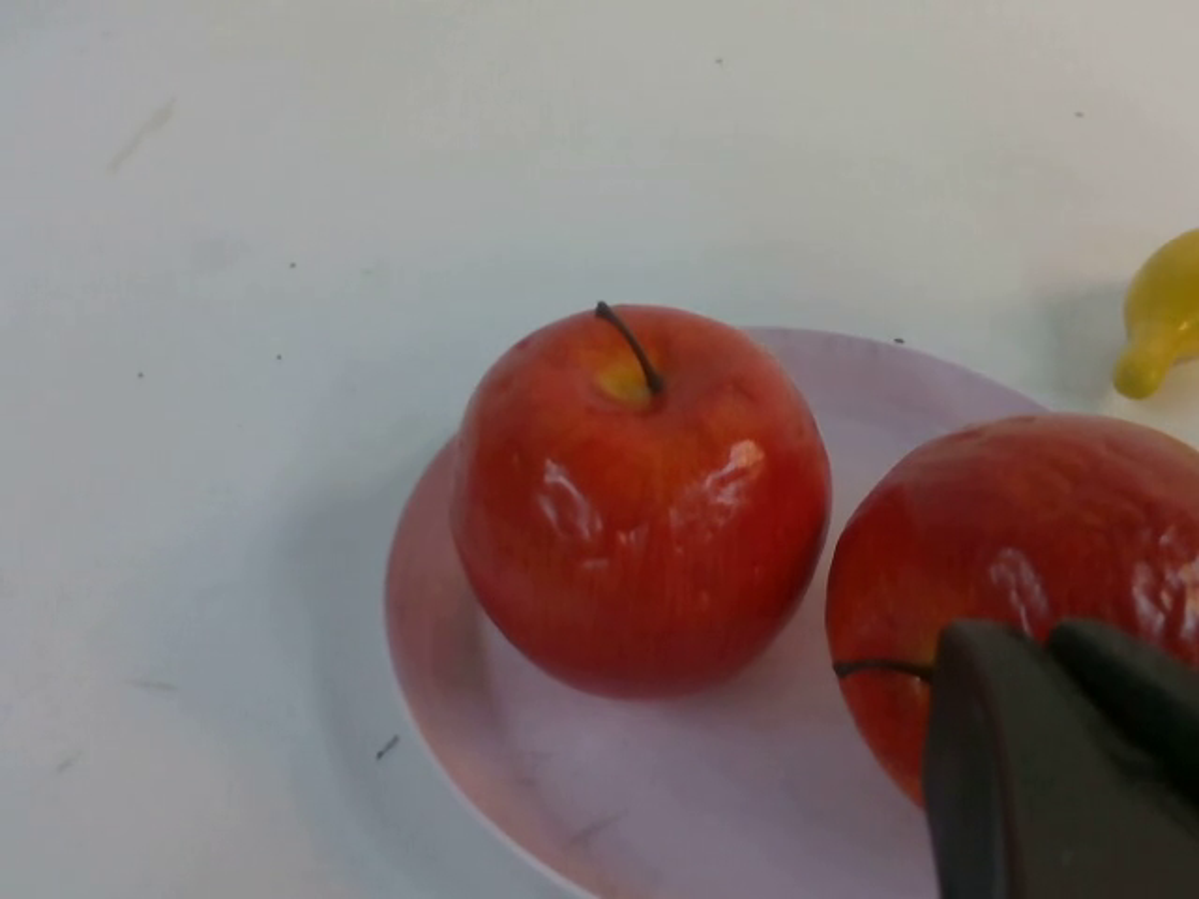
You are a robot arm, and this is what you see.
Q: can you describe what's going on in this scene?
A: two shiny red apples, possibly fake ones, sit on a pale pinkish-purple plate on a white surface with a few dark specks and marks. a yellow object with a rounded tip pokes in from the right edge. dark gripper fingers reach in at the bottom right, in front of one of the apples.
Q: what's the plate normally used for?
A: it's normally used for holding or serving food.
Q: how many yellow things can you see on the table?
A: there's one yellow thing, partly cut off at the right edge.
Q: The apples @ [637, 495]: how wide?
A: 7.5 centimeters
